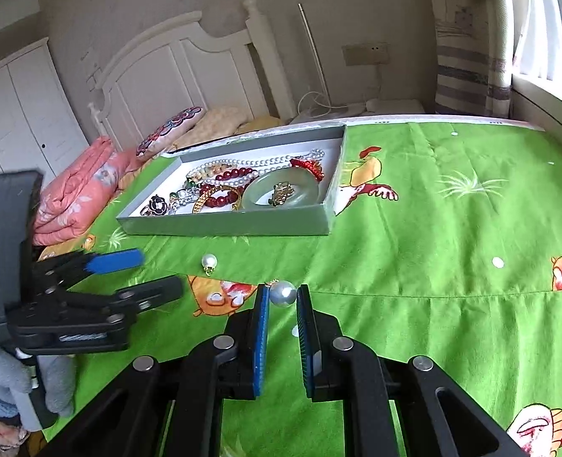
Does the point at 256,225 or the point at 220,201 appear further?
the point at 220,201

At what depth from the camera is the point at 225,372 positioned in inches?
2.62

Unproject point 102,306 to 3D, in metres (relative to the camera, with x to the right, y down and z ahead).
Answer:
(-0.103, 0.045, 0.118)

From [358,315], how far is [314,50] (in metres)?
0.958

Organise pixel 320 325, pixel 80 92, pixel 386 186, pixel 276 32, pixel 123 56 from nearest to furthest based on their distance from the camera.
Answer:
pixel 320 325 → pixel 386 186 → pixel 276 32 → pixel 123 56 → pixel 80 92

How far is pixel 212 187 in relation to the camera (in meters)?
0.333

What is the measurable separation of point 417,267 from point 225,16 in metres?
1.215

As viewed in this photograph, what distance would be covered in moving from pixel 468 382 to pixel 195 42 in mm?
1353

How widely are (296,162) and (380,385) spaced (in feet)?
0.767

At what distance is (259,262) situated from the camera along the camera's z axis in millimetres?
209

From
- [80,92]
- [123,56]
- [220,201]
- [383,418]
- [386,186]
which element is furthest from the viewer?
[80,92]

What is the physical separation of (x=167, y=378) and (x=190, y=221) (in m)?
0.199

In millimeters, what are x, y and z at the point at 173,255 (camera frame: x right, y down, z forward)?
(-111, 28, 253)

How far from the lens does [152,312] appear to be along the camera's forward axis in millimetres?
198

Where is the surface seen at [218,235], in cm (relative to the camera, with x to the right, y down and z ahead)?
(-6.2, 0.7, 25.2)

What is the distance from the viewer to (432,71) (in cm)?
72.7

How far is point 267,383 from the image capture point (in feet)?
0.421

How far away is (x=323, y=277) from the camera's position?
0.177 meters

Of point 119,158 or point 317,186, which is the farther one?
point 119,158

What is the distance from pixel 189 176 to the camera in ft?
1.209

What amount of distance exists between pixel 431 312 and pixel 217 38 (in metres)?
1.228

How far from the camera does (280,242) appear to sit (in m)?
0.219

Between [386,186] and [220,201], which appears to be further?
[220,201]
